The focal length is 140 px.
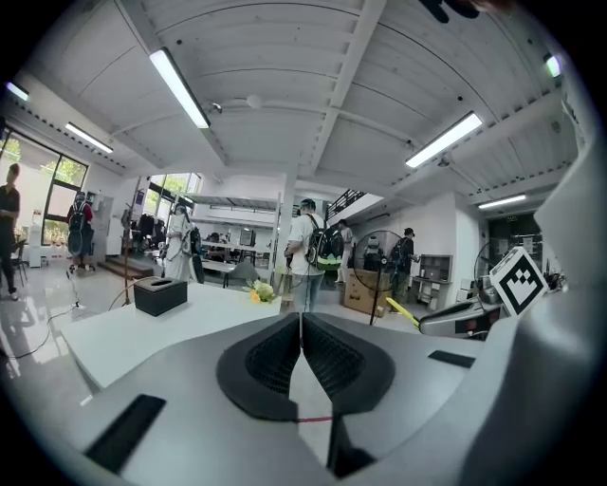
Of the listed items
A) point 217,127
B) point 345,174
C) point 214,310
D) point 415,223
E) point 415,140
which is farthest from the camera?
point 415,223

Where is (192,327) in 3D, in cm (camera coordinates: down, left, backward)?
(27.7, 36.6, -36.8)

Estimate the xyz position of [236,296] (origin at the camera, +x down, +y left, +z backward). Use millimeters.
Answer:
(294, 365, -734)

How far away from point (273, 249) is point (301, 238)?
783mm

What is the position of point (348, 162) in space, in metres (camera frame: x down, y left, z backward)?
(-1.599, -0.914, -2.518)

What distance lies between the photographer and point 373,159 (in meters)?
2.29

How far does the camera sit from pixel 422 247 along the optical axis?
3.19m

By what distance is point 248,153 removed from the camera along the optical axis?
252.0 cm

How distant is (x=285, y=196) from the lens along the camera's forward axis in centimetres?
275.2

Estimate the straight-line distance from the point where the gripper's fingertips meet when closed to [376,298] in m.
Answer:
2.01

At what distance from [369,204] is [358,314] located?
3.01 m

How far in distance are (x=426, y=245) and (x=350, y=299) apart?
2561 mm

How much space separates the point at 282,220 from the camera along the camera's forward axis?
8.928 feet

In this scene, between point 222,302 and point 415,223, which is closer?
point 222,302

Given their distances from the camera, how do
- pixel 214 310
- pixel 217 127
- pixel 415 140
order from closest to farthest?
pixel 214 310, pixel 415 140, pixel 217 127

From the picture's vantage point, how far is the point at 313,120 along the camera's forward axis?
1.65 metres

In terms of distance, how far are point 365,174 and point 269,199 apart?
2.15 meters

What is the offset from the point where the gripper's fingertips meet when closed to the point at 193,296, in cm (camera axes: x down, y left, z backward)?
(21.3, 55.4, -49.1)

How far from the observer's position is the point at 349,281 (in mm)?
2731

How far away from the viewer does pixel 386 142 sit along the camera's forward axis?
178.2 centimetres

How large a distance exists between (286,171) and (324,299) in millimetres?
2886

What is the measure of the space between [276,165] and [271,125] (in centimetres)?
97.6

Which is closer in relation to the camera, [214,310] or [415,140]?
[214,310]

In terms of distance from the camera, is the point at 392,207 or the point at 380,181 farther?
the point at 392,207

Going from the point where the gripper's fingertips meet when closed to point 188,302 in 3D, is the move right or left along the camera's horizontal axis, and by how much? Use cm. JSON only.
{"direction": "left", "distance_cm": 52.8}

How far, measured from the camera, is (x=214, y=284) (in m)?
2.50

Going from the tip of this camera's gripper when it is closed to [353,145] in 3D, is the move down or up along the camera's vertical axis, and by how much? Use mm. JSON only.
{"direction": "up", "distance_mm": 1689}
